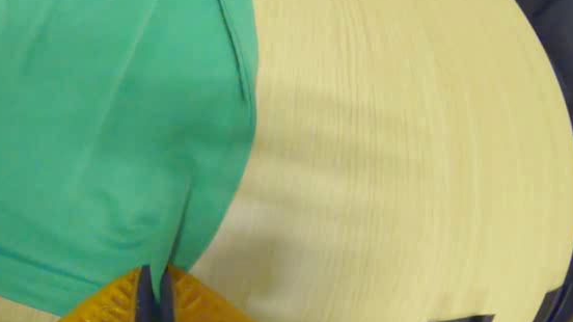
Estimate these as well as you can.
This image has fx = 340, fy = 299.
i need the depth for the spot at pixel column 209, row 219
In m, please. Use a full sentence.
Measured from the camera, the spot at pixel column 209, row 219 is 0.155 metres away.
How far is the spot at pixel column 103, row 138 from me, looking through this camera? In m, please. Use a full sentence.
Relative to the camera, the spot at pixel column 103, row 138 sits at a depth of 0.155 metres.
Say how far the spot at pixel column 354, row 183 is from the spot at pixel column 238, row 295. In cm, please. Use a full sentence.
The spot at pixel column 354, row 183 and the spot at pixel column 238, row 295 sit about 8.7 centimetres from each other.
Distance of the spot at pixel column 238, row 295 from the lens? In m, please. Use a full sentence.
The spot at pixel column 238, row 295 lies at roughly 0.146 metres from the camera.
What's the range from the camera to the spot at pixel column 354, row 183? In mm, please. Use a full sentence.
Relative to the camera, the spot at pixel column 354, row 183 sits at a depth of 182 millimetres.
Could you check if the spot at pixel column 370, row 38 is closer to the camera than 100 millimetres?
no
